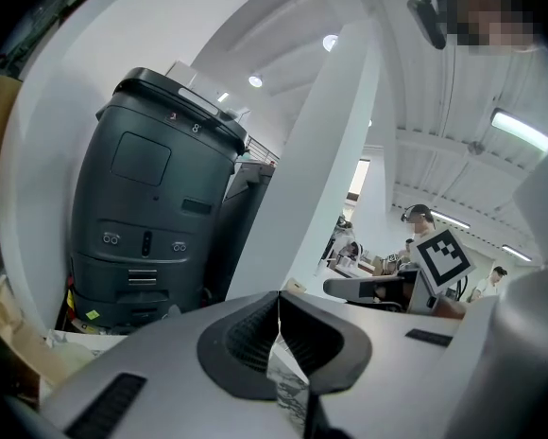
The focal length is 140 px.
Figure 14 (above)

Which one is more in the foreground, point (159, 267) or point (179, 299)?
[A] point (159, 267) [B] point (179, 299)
A
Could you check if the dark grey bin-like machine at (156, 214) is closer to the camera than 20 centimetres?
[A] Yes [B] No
B
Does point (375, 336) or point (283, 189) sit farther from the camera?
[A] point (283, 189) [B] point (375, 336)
A
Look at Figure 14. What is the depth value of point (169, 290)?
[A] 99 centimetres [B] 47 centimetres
B
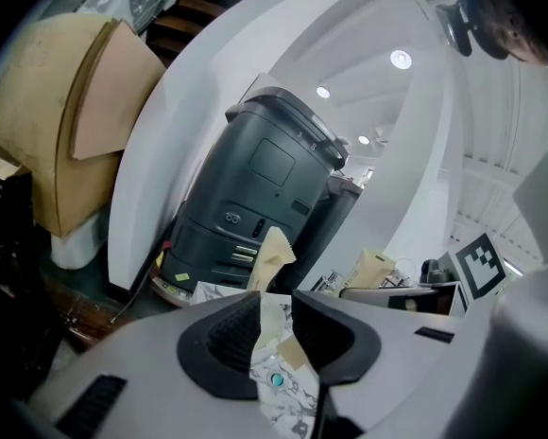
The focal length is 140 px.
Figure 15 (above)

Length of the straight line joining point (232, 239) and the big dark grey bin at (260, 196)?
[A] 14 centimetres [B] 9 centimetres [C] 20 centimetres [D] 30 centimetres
C
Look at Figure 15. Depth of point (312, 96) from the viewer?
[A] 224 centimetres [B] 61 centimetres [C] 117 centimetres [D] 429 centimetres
D
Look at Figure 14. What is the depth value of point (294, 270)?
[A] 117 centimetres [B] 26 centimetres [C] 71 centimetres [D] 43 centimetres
D
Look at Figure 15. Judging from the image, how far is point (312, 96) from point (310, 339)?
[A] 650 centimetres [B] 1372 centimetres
A
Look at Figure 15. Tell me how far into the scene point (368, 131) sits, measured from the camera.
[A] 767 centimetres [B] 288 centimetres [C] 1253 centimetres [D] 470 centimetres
D
